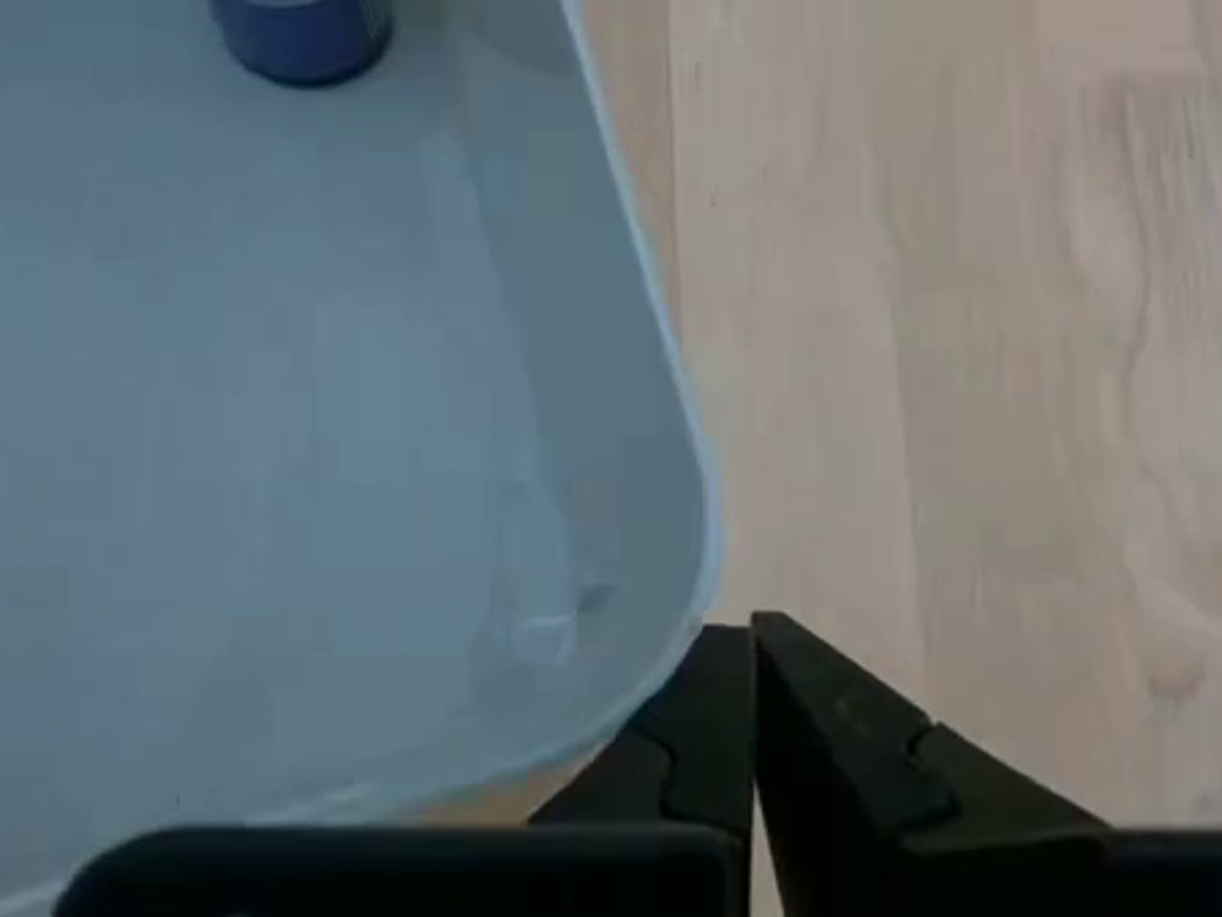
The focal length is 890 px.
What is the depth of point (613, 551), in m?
0.17
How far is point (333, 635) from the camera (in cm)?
15.9
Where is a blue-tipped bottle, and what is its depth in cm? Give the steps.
Pixel: (306, 42)
Edges: (227, 43), (385, 43)
Size in the image = 385 - 227 = 158 px
True size: about 3.2 cm
Depth = focal length * true size / size in the image = 890 * 3.2 / 158 = 18.0 cm
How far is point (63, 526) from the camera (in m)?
0.16
